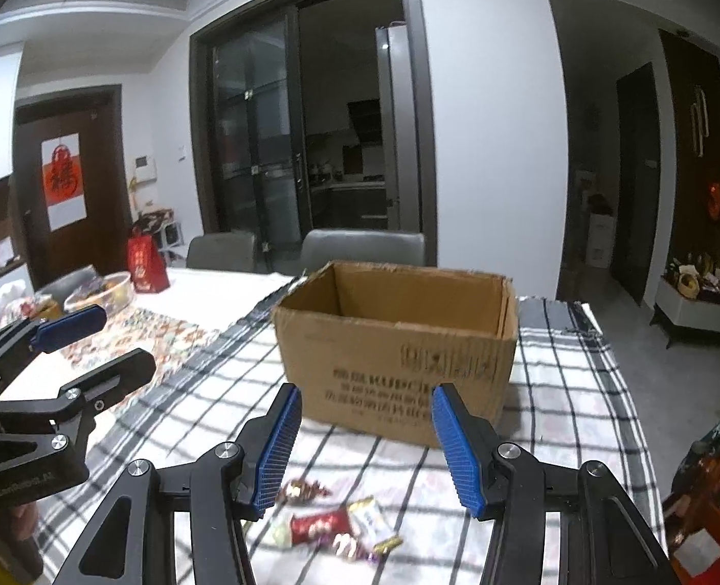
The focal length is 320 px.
- Is the spot at pixel (287, 260) more distant from the camera than 89 centimetres? Return a boolean.
- True
- Depth-wise, the spot at pixel (438, 133) or the spot at pixel (625, 235): which comes first?
- The spot at pixel (438, 133)
- How far do you reckon the spot at pixel (625, 235) is from the spot at pixel (534, 219)? Round it.
- Approximately 211 centimetres
